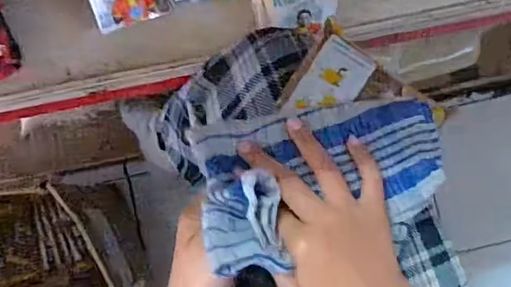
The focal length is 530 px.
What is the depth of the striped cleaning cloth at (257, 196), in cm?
38.7
